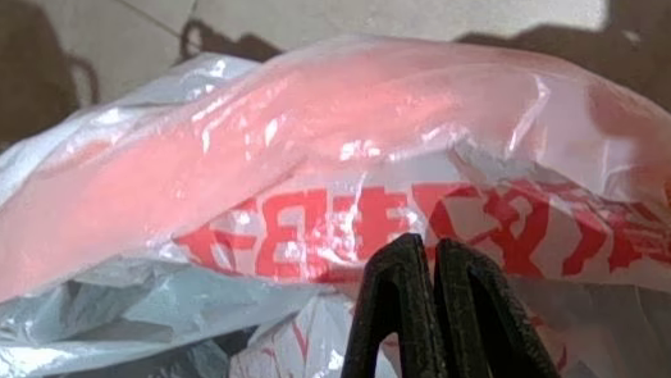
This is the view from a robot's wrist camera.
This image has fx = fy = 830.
Q: The surface at (x=190, y=19) vs the surface at (x=619, y=60), which is nearer the lens?
(A) the surface at (x=190, y=19)
(B) the surface at (x=619, y=60)
A: (B)
Q: does the surface at (x=389, y=14) sit further than 60 cm away from the lens
(A) Yes
(B) No
A: (B)
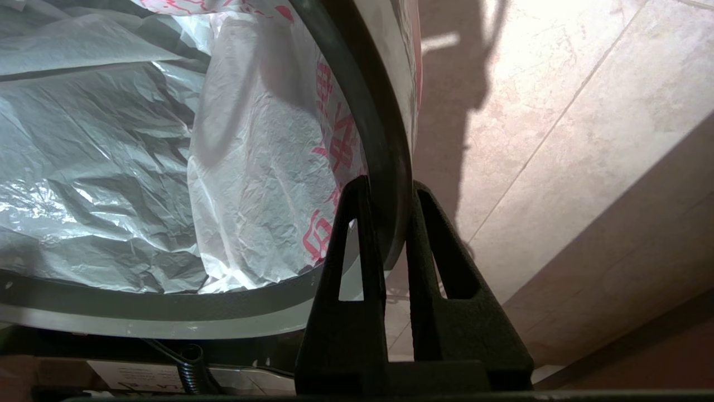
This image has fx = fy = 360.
Q: The surface at (x=447, y=91) vs the surface at (x=606, y=339), which is nearer the lens?
(A) the surface at (x=606, y=339)
(B) the surface at (x=447, y=91)
A: (B)
Q: does the surface at (x=575, y=362) sit further than 70 cm away from the lens
(A) No
(B) Yes
A: (B)
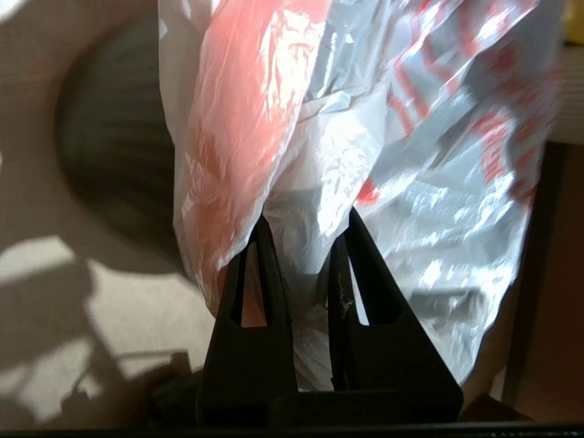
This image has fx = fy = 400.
Q: The surface at (x=156, y=107) vs the surface at (x=483, y=374), which is nearer the lens?
(A) the surface at (x=156, y=107)
(B) the surface at (x=483, y=374)
A: (A)
Q: does the surface at (x=150, y=365) sit further than 90 cm away from the lens
(A) Yes
(B) No
A: (B)
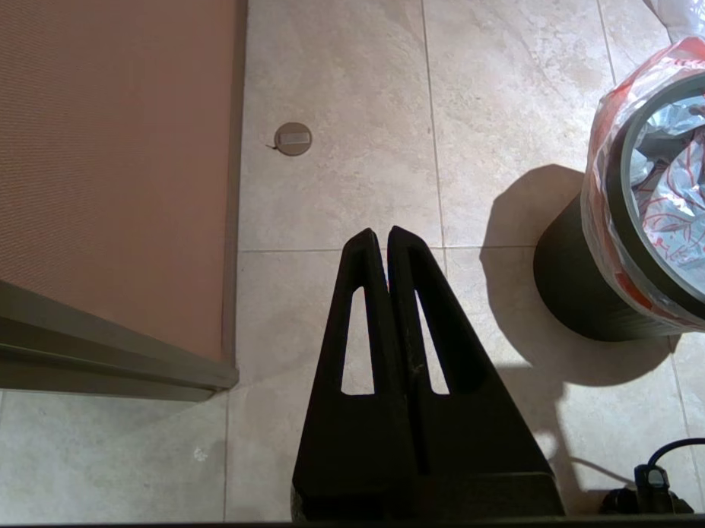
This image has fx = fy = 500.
Q: The surface at (x=492, y=26) vs the surface at (x=495, y=273), which is nearer the lens?
(A) the surface at (x=495, y=273)
(B) the surface at (x=492, y=26)
A: (A)
Q: does the surface at (x=83, y=369) sit further than 50 cm away from the lens
(A) No
(B) Yes
A: (A)
